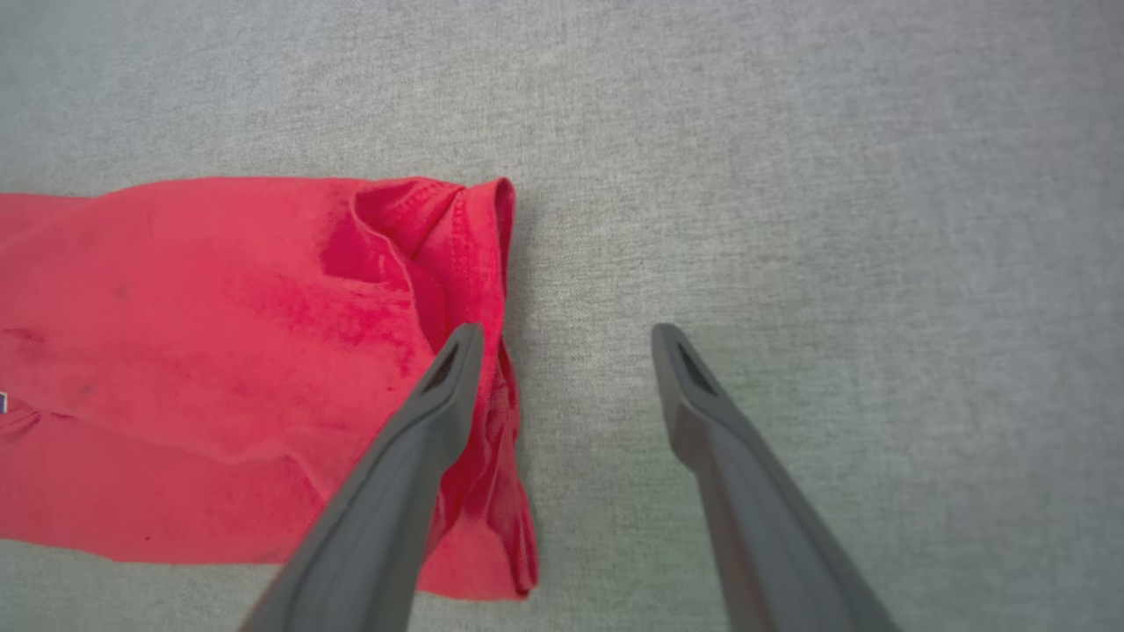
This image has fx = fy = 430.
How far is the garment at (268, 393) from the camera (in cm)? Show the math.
Physical size: about 13.3 cm
Edges: (268, 179), (268, 562)
Size in the image = 562 - 179 = 383 px
Depth = focal length * physical size / size in the image = 430 * 13.3 / 383 = 14.9 cm
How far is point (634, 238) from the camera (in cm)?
13.6
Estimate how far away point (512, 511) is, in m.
0.126
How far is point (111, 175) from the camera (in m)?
0.188
